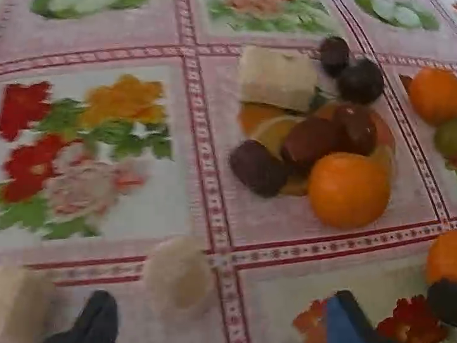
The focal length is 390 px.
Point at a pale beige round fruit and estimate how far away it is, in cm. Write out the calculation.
Location: (178, 278)
Endpoints: (145, 293), (209, 265)
Span in the image = sqrt((209 - 145)^2 + (293 - 265)^2) = 70 px
Actual span: about 2.4 cm
Distance = focal length * actual span / span in the image = 390 * 2.4 / 70 = 13.4 cm
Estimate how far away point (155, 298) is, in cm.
12.5
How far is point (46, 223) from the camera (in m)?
0.15
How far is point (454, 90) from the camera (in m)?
0.20
